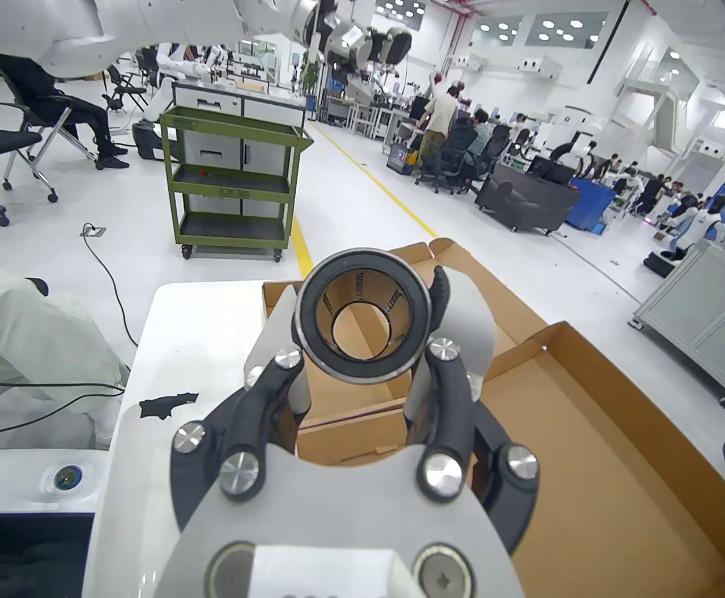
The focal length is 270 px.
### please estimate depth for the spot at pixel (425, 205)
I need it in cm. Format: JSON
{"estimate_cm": 315.8}

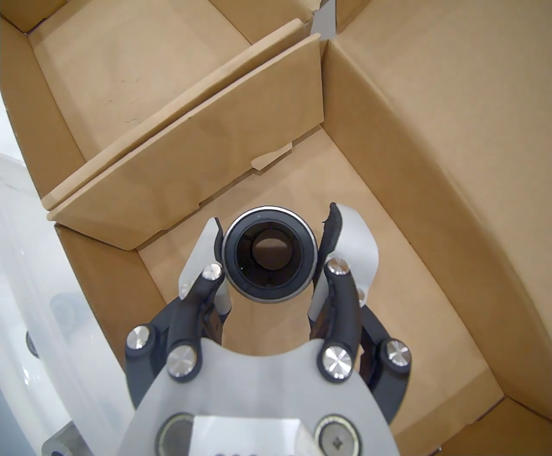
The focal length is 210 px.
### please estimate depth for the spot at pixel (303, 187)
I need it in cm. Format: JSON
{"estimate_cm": 17.6}

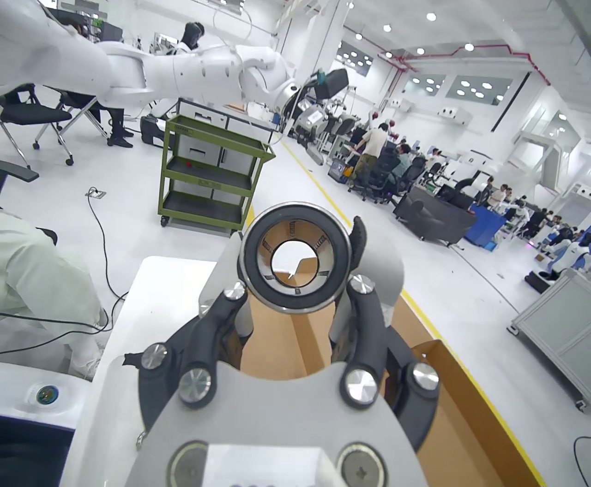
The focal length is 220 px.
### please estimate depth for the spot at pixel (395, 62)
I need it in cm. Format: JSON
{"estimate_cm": 558.1}

